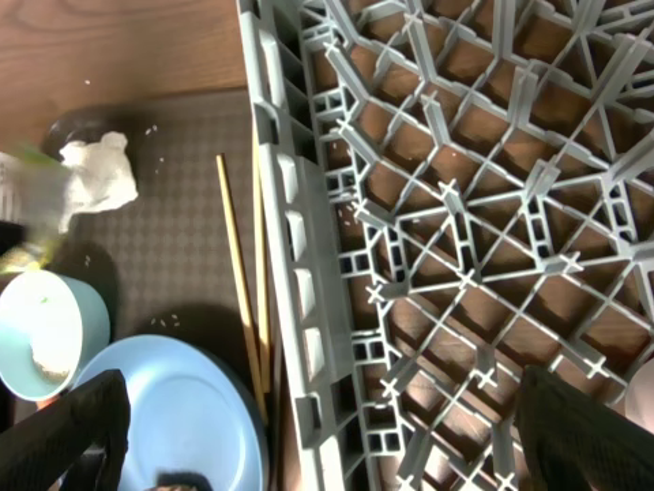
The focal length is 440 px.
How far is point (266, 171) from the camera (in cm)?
28.0
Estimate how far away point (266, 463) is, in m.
0.34
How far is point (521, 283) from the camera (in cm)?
30.7
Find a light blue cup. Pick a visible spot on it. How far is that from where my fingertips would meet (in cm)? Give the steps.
Where the fingertips would meet: at (324, 405), depth: about 9.5 cm
Light blue cup: at (47, 299), depth: about 44.0 cm
Ahead = object depth - fingertip depth = 44.0 - 9.5 = 34.5 cm
Right of the fingertips: about -27.9 cm
Down from the fingertips: about 2.1 cm
Total distance = sqrt(ahead^2 + right^2 + down^2) = sqrt(34.5^2 + (-27.9)^2 + 2.1^2) = 44.4 cm
